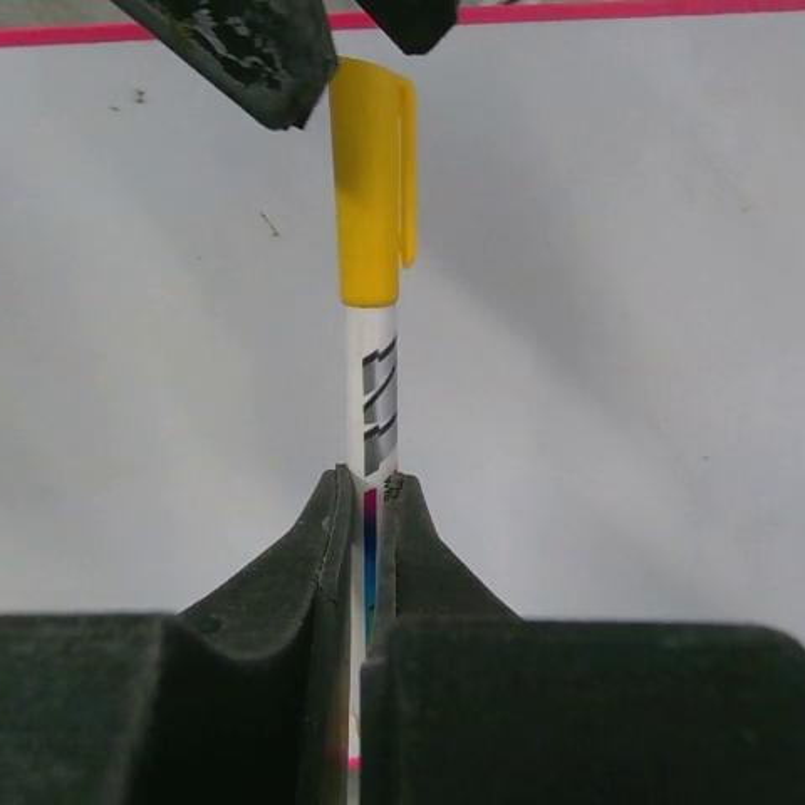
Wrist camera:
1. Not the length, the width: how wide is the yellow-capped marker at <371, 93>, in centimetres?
about 1.4cm
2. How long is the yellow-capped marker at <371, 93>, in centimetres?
about 4.0cm
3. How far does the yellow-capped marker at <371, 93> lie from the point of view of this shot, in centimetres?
about 12.0cm
